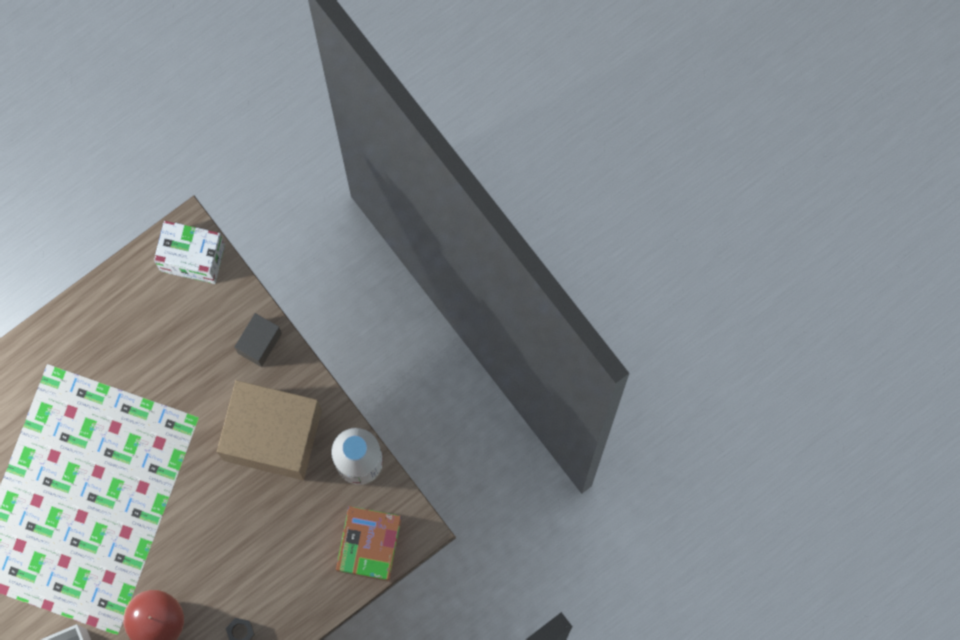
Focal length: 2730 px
### From where this photo was taken, how far away is the bottle at 357,456? Use m. No need to be exact. Answer in a sentence.
In camera coordinates, the bottle at 357,456 has a depth of 3.4 m.

### Find the distance between the nut at 236,623 and the camera. Use m. No need to be exact. Tell me briefly.
The scene depth at the nut at 236,623 is 3.5 m.

### Tell me the distance between the camera and the block at 258,340. Use m. No need to be exact. Answer in a sentence.
The z-distance from the camera to the block at 258,340 is 3.5 m.

### How far is the box at 368,543 from where the picture was taken? Use m. No need to be exact. Use a full sentence.
The distance between the camera and the box at 368,543 comes out to 3.5 m.

### Give me the range from the camera to the point at 288,427. Use m. No need to be exact. Tell me briefly.
The point at 288,427 sits 3.4 m from the camera.

### What's the z-distance of the point at 301,399 from the camera? Use m. No need to be exact. Answer in a sentence.
In this image, the depth of the point at 301,399 is roughly 3.4 m.

### Is the point at 105,385 farther from the camera than the point at 627,319? True or false?
False

### Depth-wise, which is further back, the point at 106,557 or the point at 8,322? Answer in a sentence.
Ranking the point at 106,557 and the point at 8,322 by depth, the farther comes out as the point at 8,322.

